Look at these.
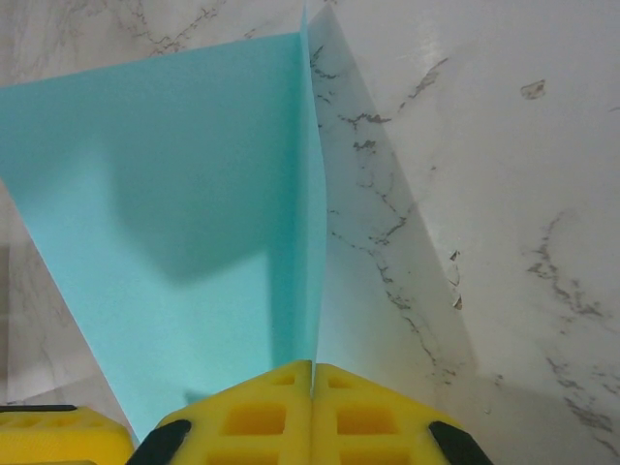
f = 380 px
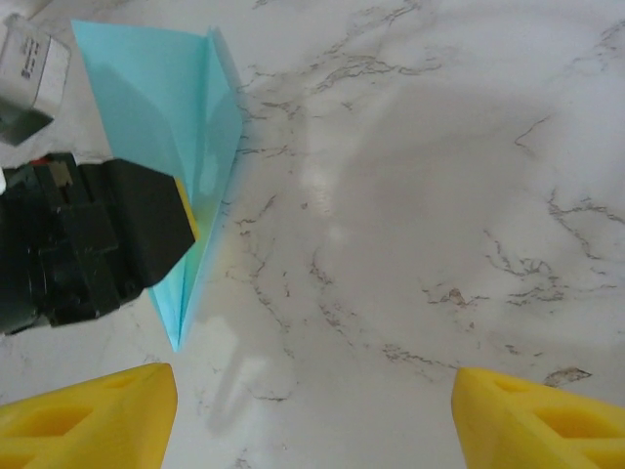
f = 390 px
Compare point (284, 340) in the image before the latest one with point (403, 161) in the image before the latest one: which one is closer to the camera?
Point (403, 161) in the image before the latest one.

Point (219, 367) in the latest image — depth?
Around 203 millimetres.

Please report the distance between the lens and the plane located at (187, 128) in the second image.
Around 243 millimetres.

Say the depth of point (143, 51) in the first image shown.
Around 194 millimetres.

